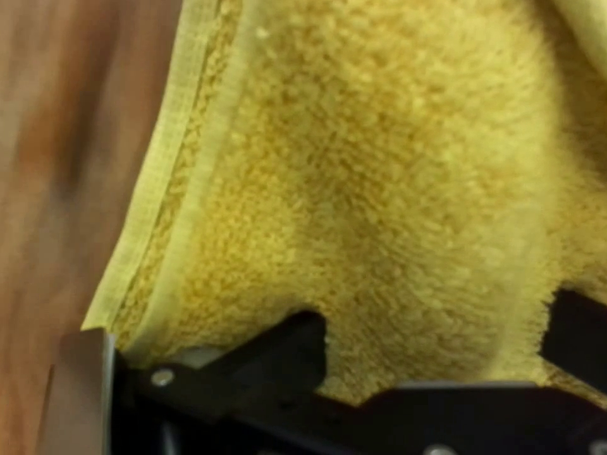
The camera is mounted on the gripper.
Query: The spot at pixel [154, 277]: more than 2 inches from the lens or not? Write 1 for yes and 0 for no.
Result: 1
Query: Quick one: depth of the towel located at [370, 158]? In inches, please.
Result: Approx. 4.3 inches.
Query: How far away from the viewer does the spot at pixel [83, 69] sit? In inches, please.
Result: Approx. 4.1 inches.
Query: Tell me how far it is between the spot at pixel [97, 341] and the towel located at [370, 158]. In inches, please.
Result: Approx. 2.9 inches.
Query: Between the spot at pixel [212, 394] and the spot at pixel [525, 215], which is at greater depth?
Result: The spot at pixel [525, 215].
